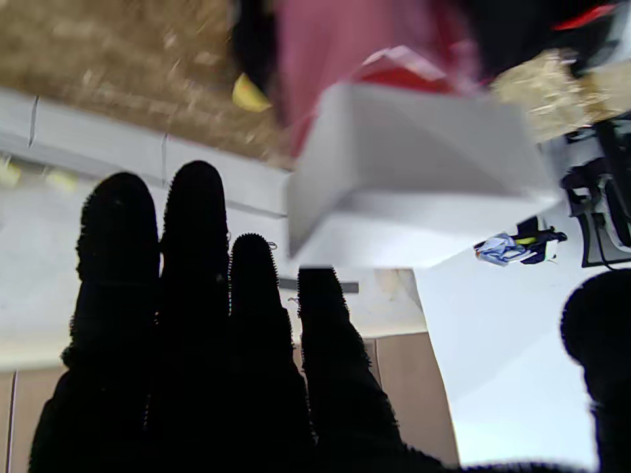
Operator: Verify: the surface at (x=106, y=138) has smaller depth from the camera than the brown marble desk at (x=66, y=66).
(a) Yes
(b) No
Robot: (b) No
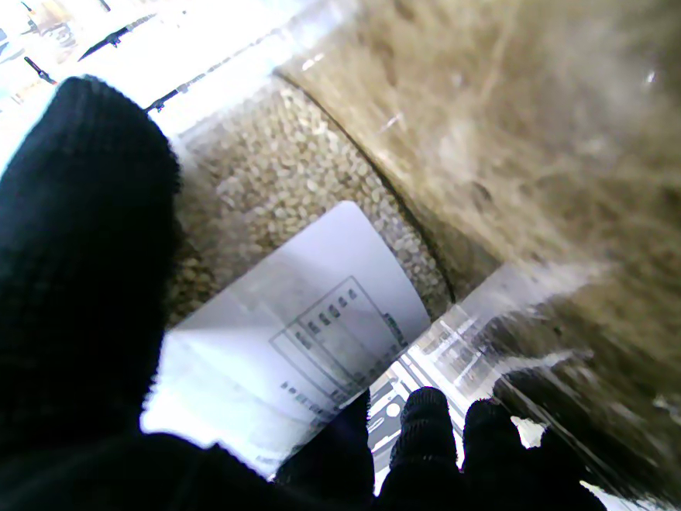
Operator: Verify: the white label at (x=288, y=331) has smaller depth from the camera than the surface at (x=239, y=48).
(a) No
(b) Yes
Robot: (b) Yes
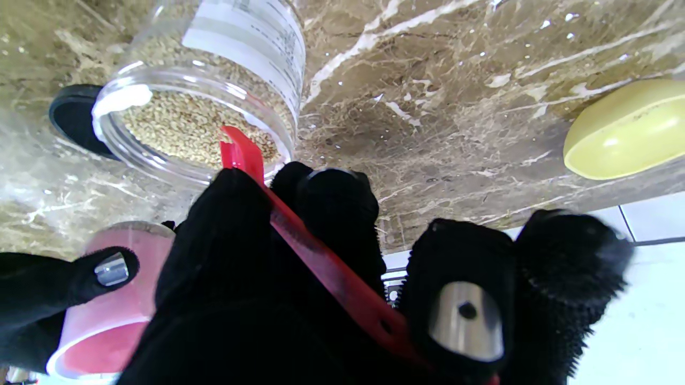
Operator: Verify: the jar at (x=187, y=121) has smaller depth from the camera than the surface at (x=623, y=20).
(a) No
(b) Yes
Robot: (b) Yes
